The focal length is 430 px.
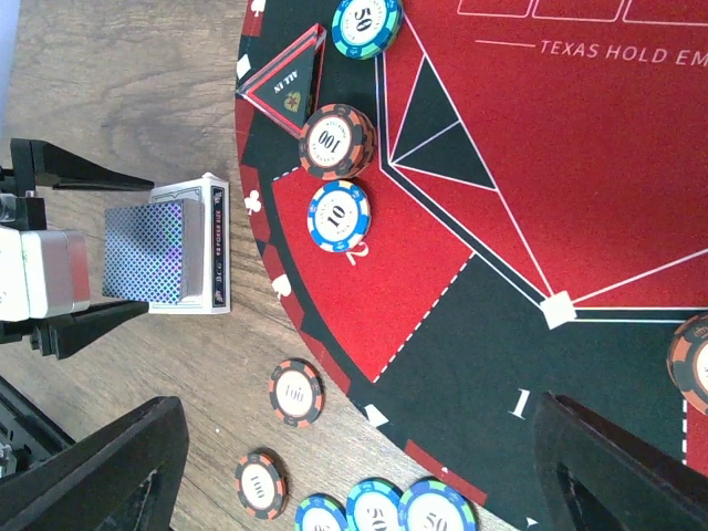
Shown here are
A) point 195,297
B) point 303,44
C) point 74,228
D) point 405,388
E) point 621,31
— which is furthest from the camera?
point 74,228

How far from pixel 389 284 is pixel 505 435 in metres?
0.09

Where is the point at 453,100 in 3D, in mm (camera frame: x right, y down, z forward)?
(51, -83, 215)

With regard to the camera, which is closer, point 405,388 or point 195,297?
point 405,388

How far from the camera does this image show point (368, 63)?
0.788 ft

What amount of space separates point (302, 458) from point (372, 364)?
7.9 cm

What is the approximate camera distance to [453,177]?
214 millimetres

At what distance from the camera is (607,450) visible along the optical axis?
2.63 inches

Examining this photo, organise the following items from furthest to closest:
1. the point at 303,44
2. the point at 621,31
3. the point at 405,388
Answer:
the point at 303,44
the point at 405,388
the point at 621,31

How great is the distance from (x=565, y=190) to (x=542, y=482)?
0.448 feet

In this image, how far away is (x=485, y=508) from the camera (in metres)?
0.20

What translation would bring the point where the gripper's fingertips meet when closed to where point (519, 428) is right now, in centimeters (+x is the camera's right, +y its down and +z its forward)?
(7.5, 4.0, 10.0)

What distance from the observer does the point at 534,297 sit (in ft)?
0.63

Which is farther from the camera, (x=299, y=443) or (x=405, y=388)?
(x=299, y=443)

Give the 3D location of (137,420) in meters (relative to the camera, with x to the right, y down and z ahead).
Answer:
(-0.039, 0.028, 0.078)

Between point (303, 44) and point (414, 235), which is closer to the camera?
point (414, 235)

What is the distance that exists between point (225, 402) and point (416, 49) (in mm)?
249

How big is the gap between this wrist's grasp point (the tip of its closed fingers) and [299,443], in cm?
18.4

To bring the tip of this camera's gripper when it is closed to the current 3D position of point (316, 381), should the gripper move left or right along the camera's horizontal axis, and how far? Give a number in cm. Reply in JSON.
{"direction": "left", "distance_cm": 2.2}

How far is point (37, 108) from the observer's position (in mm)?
444

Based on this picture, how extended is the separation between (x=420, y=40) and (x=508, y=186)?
92 millimetres

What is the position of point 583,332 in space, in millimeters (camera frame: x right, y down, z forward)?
(99, 29, 183)

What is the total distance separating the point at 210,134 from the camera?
1.012ft

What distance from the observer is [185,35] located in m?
0.33

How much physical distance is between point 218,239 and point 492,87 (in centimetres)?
18.7

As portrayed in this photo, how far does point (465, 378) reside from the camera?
0.21 metres

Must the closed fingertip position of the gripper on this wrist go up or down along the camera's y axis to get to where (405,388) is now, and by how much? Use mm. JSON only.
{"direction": "down", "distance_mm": 30}
